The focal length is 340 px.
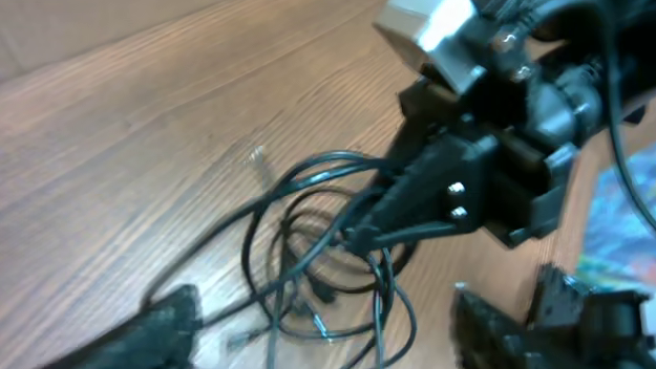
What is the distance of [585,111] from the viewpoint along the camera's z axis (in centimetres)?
17.3

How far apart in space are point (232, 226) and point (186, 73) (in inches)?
10.65

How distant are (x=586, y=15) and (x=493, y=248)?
0.449 metres

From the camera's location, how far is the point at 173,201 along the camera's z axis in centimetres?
42.9

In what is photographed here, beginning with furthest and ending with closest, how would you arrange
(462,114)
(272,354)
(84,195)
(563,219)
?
(563,219), (84,195), (272,354), (462,114)

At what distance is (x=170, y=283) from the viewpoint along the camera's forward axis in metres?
0.381

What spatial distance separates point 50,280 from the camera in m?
0.349

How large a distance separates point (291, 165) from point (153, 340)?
1.449 feet

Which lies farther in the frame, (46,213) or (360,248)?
(46,213)

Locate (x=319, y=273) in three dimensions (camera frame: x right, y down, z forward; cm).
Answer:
(-1.1, 11.4, 43.9)

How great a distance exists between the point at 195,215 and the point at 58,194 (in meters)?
0.153

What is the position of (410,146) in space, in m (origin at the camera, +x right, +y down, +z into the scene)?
(0.044, -0.020, 0.181)

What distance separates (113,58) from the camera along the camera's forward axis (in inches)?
20.19

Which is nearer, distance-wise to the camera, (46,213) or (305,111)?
(46,213)

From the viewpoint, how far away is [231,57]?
1.923 ft

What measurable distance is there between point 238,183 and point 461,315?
0.410 m

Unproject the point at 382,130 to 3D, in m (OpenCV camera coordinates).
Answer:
(0.097, -0.096, 0.605)

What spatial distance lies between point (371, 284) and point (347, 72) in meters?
0.406

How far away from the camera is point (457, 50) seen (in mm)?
135

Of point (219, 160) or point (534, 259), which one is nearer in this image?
point (219, 160)

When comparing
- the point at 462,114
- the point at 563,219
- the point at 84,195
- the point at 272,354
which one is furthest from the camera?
the point at 563,219

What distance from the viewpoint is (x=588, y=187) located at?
27.81 inches

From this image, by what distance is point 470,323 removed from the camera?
8.6 centimetres
